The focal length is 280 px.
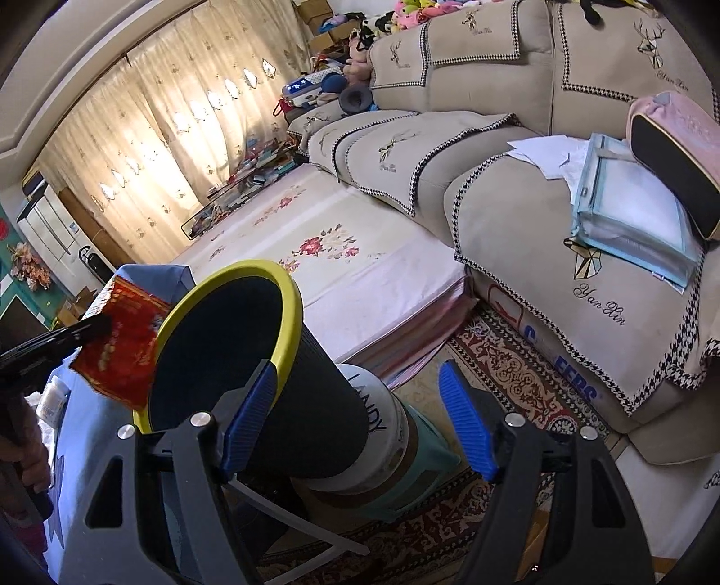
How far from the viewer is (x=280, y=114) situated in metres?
2.223

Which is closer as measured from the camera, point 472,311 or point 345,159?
point 472,311

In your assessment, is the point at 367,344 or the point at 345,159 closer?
the point at 367,344

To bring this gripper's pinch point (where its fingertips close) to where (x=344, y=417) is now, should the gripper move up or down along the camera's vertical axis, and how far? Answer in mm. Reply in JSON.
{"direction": "down", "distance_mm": 106}

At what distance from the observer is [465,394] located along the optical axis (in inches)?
3.47

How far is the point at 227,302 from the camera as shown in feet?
1.023

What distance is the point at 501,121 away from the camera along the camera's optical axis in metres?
0.732

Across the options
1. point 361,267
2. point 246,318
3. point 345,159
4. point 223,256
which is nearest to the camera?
point 246,318

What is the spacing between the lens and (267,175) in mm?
2190

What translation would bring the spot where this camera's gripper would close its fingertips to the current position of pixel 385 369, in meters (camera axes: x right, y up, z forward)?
(0.087, -0.192, 0.694)

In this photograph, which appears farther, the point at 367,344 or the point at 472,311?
the point at 472,311

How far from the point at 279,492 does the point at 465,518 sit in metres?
0.508

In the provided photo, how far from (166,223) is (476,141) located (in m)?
2.846

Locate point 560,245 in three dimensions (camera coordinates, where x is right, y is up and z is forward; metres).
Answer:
(0.363, 0.089, 0.393)

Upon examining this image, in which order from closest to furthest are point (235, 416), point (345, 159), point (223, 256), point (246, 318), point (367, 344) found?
point (235, 416), point (246, 318), point (367, 344), point (345, 159), point (223, 256)

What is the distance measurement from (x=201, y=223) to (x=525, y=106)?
8.478ft

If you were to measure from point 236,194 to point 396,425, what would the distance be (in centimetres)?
245.5

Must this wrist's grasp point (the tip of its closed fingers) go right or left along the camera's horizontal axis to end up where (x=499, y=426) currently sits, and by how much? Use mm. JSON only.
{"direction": "right", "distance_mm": 43}

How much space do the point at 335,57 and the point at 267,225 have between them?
1.694 metres

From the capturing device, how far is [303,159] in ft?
7.193

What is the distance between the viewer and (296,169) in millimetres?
2169

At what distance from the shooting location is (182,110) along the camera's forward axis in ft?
5.850

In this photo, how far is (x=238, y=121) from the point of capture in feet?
6.902

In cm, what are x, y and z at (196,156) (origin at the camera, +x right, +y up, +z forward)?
(-157.2, 135.5, 213.7)

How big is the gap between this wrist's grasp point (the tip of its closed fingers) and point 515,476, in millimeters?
88

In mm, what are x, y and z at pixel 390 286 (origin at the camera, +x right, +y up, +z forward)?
(103, 26, 842)

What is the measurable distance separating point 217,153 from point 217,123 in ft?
1.049
